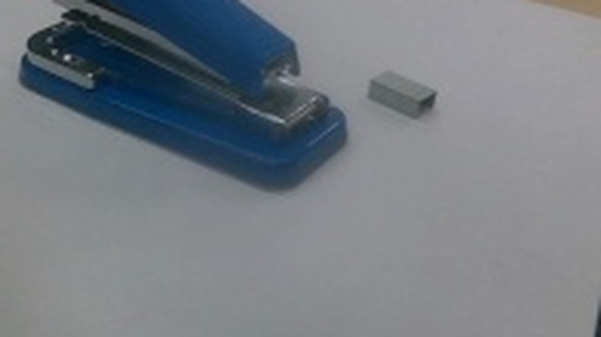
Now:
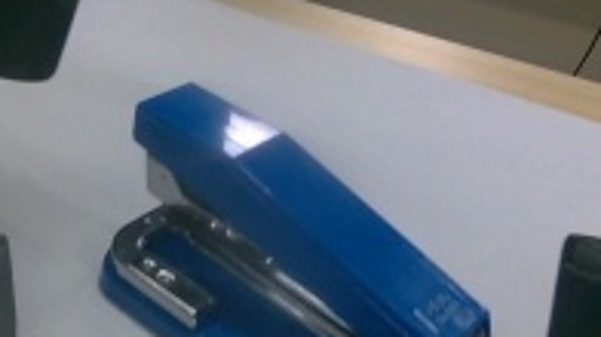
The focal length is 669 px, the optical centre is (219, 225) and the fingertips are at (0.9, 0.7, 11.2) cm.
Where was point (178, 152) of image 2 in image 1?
out of view
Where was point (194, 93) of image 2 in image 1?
out of view
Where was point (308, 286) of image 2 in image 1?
[165, 35]
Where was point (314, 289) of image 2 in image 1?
[169, 36]
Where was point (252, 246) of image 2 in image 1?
[131, 24]
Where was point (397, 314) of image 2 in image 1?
[221, 35]
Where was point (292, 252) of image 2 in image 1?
[150, 9]
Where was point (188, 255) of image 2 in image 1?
[88, 43]
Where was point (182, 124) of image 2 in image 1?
out of view
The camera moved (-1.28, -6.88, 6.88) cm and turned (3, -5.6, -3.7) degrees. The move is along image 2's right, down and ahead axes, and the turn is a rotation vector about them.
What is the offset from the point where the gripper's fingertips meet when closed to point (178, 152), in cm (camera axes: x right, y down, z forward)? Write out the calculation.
In image 1: out of view, so can't triangulate
Depth by eye ≈ 18.3 cm
Right of the camera = (x − centre x) × depth ÷ focal length = (178 − 219) × 18.3 ÷ 669 = -1.1 cm
Down from the camera = (y − centre y) × depth ÷ focal length = (152 − 225) × 18.3 ÷ 669 = -2.0 cm
Offset = (right, down, depth) − fingertips = (-1.1, -2.0, 18.3) − (0.9, 0.7, 11.2) = (-2.0, -2.7, 7.1) cm
Between the fingers? no
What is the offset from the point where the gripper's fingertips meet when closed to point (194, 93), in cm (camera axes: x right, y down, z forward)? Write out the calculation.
In image 1: out of view, so can't triangulate
Depth by eye ≈ 19.6 cm
Right of the camera = (x − centre x) × depth ÷ focal length = (194 − 219) × 19.6 ÷ 669 = -0.7 cm
Down from the camera = (y − centre y) × depth ÷ focal length = (93 − 225) × 19.6 ÷ 669 = -3.9 cm
Offset = (right, down, depth) − fingertips = (-0.7, -3.9, 19.6) − (0.9, 0.7, 11.2) = (-1.6, -4.6, 8.4) cm
Between the fingers? no
